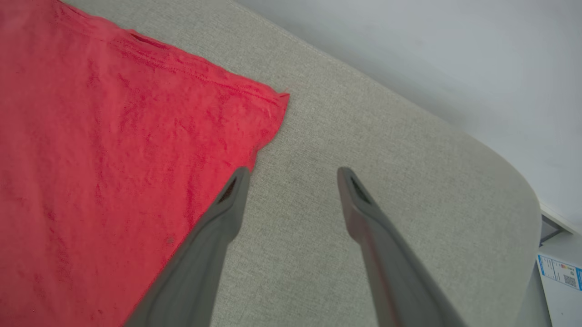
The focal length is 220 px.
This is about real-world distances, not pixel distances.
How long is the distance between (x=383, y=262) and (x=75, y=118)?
0.264 metres

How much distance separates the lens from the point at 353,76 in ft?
0.809

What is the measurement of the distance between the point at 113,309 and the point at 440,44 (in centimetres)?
48.5

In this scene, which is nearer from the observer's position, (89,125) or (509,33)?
(89,125)

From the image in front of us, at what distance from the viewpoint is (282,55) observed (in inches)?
9.23

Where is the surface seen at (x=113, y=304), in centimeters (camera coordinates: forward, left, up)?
(18.5, 15.6, -12.5)

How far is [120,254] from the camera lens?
0.614 feet

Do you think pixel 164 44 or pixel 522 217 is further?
pixel 522 217

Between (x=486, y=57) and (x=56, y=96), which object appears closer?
(x=56, y=96)

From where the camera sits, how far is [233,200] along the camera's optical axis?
0.287ft

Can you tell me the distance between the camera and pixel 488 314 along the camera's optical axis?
245 millimetres

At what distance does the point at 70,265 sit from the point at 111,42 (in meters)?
0.207

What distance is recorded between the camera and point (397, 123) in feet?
0.810

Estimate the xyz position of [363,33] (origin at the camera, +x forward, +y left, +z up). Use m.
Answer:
(0.355, -0.116, 0.207)

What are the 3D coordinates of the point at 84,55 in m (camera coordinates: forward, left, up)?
(0.199, 0.195, 0.100)

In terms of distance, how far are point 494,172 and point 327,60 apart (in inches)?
9.84

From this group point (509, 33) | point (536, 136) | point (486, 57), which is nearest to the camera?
point (509, 33)

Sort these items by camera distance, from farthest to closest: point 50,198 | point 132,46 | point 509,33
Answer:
1. point 509,33
2. point 132,46
3. point 50,198

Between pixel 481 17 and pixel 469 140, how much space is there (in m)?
0.145

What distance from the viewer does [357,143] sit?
0.764 feet

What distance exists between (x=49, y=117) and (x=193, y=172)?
138 millimetres

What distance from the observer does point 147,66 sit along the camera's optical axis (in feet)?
0.680

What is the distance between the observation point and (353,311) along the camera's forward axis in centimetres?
21.6
